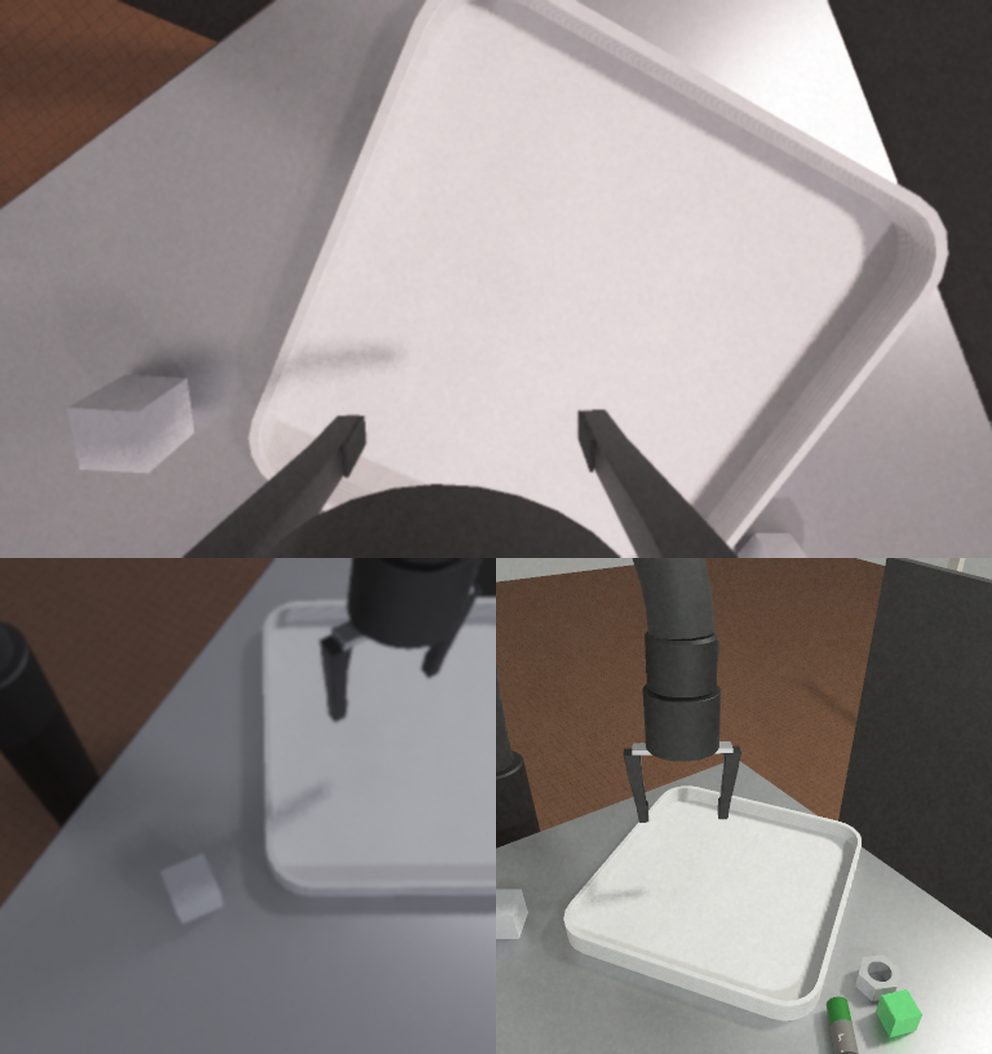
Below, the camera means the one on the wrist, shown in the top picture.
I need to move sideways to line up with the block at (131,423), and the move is 7 inches to the left.
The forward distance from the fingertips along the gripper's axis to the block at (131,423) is 3 inches.
